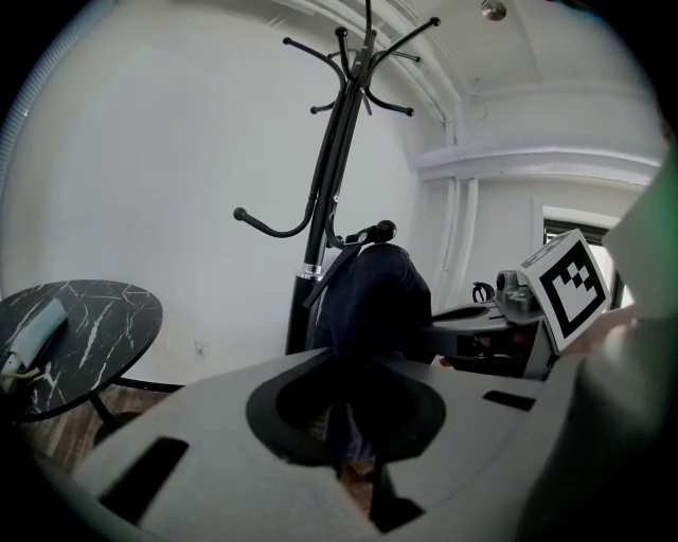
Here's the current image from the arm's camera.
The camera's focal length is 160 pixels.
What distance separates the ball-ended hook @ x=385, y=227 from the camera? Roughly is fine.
About 15 cm.
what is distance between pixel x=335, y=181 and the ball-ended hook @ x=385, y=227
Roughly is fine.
About 14 cm.
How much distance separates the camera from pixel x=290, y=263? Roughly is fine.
About 87 cm.
